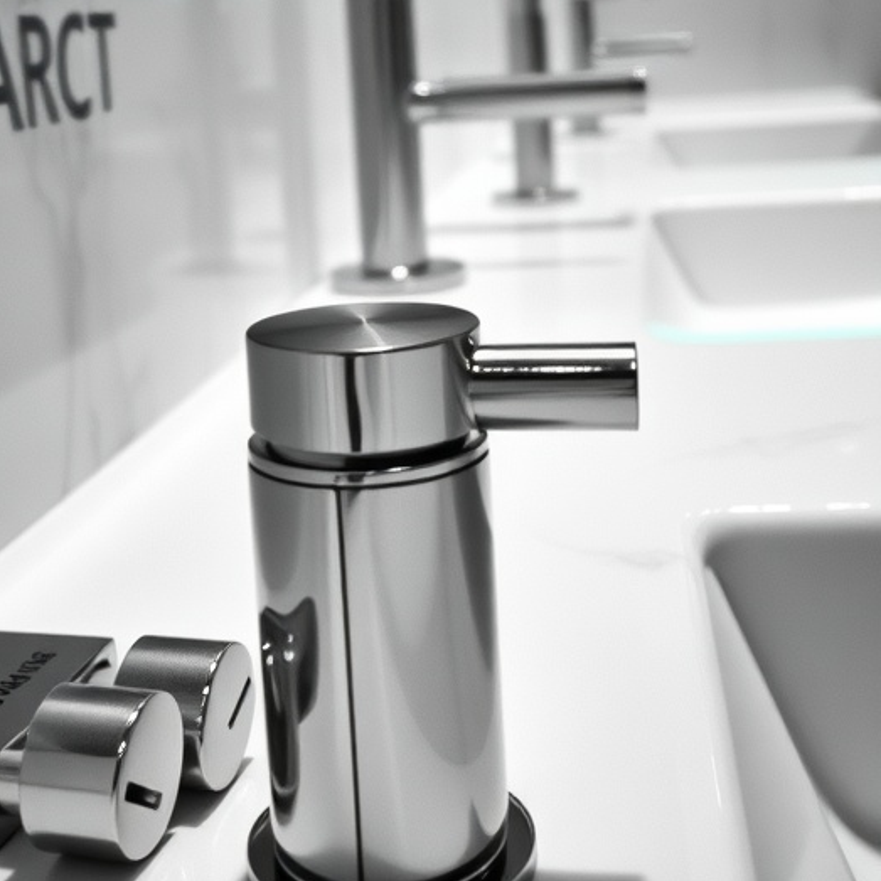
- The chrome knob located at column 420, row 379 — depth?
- ~41.7cm.
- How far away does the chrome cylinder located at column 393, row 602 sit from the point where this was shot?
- ~42.4cm.
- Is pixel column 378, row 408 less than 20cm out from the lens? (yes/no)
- No.
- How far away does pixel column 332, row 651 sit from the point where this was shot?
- ~42.6cm.
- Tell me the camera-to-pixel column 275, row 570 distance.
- ~42.9cm.
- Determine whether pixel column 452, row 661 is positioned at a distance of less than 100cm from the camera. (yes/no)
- Yes.
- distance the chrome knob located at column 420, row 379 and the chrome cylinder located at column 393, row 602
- ~4.7cm.
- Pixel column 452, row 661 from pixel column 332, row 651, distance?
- ~2.5cm.
